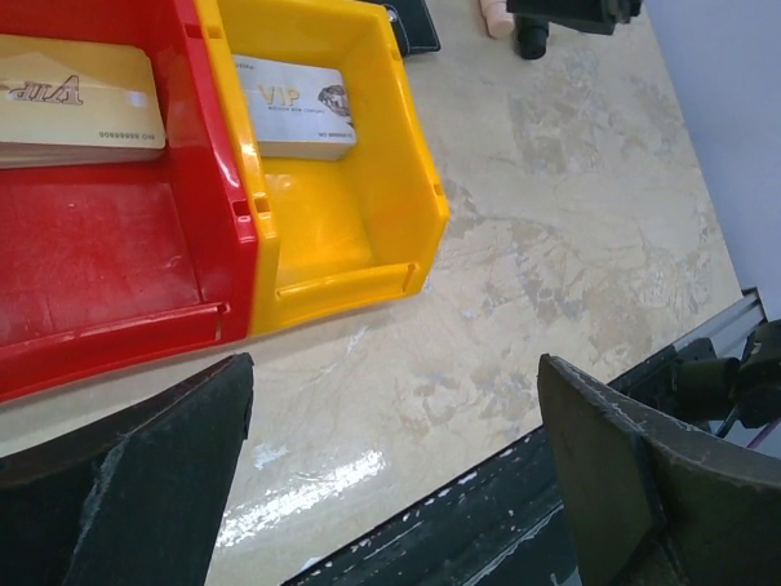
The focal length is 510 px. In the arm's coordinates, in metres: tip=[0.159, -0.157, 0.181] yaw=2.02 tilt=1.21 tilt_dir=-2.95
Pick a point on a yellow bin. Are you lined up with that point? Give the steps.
Yellow bin: at (351, 227)
Spot straight below the gripper: (233, 393)
Offset right in the picture ≈ 0.068 m
Offset up in the picture ≈ 0.116 m
Picture right, in the arm's axes = (cos(yaw), sin(yaw)) = (cos(2.02), sin(2.02)) = (-0.434, 0.901)
Picture up, in the arm's axes = (-sin(yaw), cos(yaw)) = (-0.901, -0.434)
Move = offset right * picture right + offset up * picture up = 0.068 * (-0.434, 0.901) + 0.116 * (-0.901, -0.434) = (-0.134, 0.011) m
Goal = tip + move = (0.159, -0.157) + (-0.134, 0.011) = (0.025, -0.146) m
Distance to move = sqrt((-0.134)^2 + 0.011^2) = 0.134 m
Lined up (within 0.02 m)? 0.134 >= 0.02, so no
